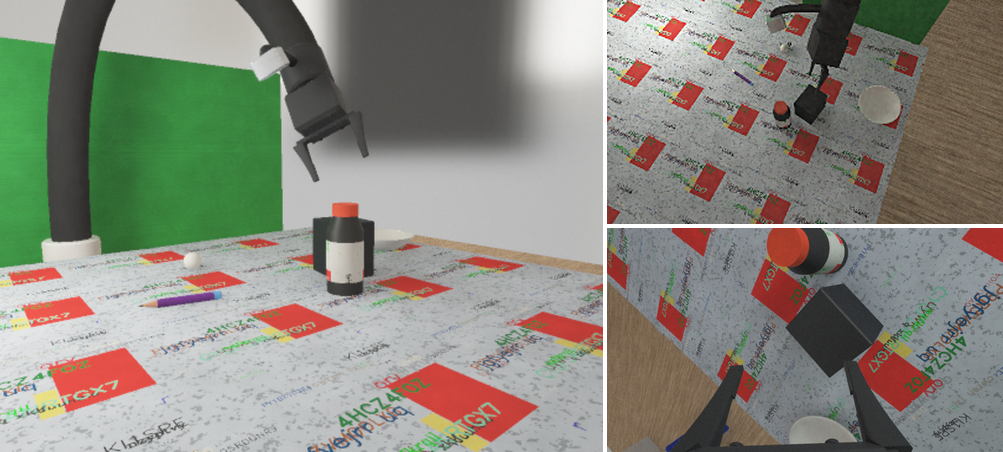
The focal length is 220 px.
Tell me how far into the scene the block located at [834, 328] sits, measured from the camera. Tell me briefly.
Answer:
Close to 0.192 meters.
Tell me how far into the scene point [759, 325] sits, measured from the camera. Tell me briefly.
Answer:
Close to 0.322 meters.
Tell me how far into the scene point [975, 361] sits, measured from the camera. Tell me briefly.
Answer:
Close to 0.214 meters.
